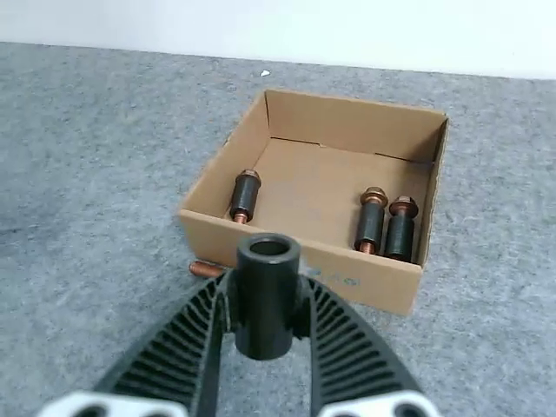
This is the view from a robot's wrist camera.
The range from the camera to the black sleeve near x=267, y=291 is 0.108 metres.
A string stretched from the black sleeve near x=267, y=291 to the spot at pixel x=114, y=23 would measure 0.527 metres.
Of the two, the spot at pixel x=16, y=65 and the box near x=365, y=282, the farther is the spot at pixel x=16, y=65.
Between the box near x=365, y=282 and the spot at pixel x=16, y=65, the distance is 0.560 metres.
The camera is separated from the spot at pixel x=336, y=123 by 0.340 metres.
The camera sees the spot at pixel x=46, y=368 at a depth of 0.240 metres.
